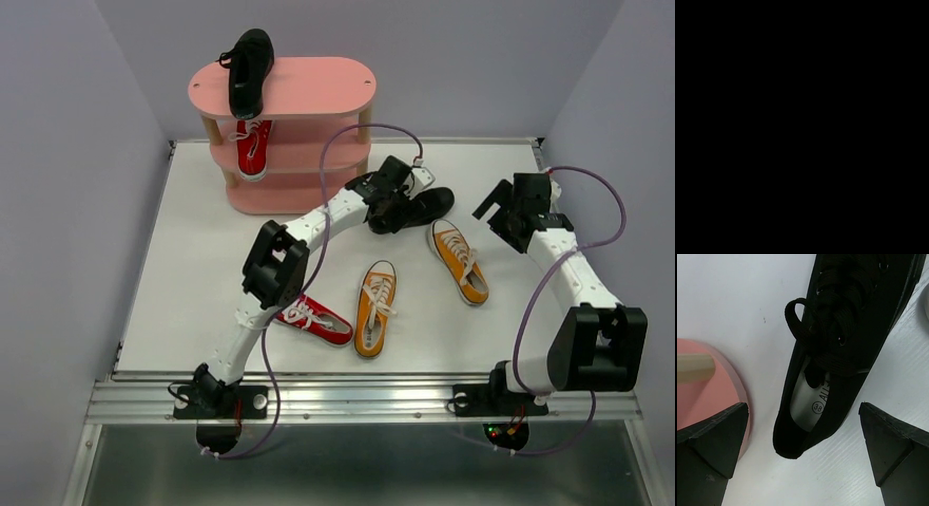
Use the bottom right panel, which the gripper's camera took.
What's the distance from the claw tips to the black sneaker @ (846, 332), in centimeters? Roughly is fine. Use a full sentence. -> From the end effector fingertips to the black sneaker @ (846, 332) it is 6 cm.
